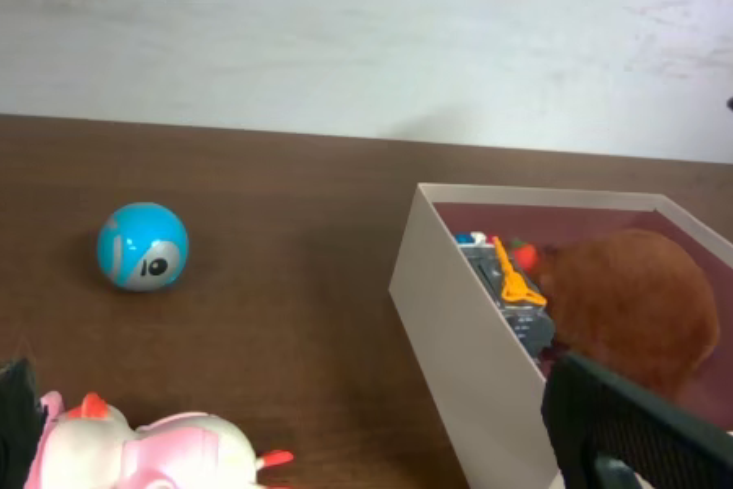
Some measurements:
[request] Seen from the camera, is the motion left or right when the hand shifts sideways from where the pink-and-white duck toy is to where the brown plush animal is?
[reply] right
[request] Tearing strips off a print of this image starting at its bottom, which of the pink-and-white duck toy or the blue ball is torn away first?
[reply] the pink-and-white duck toy
[request] For which would a laser rangefinder at the camera measure a longer light flight time: the blue ball or the pink-and-white duck toy?
[reply] the blue ball
[request] Suppose a caption reads 'the brown plush animal appears on the right side of the pink-and-white duck toy'. Is the caption correct?
[reply] yes
[request] Of the gripper's left or right sides in the wrist camera view, which one has the blue ball?
[reply] left
[request] Because of the blue ball, which side of the frame is the risky lane, right or left?
[reply] left
